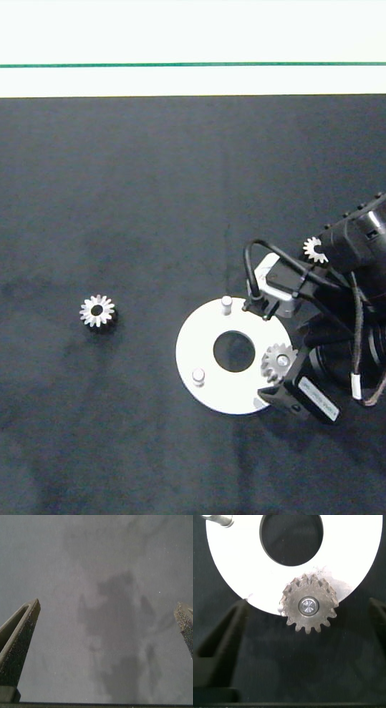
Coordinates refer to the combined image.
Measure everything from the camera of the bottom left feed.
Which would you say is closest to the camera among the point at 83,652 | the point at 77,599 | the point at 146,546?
the point at 146,546

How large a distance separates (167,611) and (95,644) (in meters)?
0.141

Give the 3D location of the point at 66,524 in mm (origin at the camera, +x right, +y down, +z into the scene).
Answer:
(-51, -146, 291)

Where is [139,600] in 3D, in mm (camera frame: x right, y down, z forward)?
(75, -19, 304)

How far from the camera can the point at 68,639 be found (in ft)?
1.095

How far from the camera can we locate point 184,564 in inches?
11.18

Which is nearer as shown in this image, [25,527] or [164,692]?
[25,527]

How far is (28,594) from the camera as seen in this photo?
323 millimetres

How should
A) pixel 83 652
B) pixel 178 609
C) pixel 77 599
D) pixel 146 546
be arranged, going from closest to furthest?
pixel 178 609 → pixel 146 546 → pixel 77 599 → pixel 83 652

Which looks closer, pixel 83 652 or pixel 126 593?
pixel 126 593

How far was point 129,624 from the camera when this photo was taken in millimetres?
315

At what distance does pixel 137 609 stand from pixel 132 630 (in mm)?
41

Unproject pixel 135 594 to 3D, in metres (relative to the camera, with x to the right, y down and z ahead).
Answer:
(0.067, -0.030, 0.302)

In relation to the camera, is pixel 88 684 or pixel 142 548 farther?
pixel 88 684

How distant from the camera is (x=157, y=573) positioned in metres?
0.291

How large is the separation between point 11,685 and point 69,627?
24.9cm

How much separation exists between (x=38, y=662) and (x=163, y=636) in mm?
247

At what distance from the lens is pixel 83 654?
337 mm

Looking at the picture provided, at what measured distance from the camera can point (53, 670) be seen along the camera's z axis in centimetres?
35.1

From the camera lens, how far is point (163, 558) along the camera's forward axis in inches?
11.24

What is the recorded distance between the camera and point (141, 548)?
286 mm

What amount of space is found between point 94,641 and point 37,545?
0.202m

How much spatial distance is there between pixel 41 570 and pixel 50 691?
0.810ft
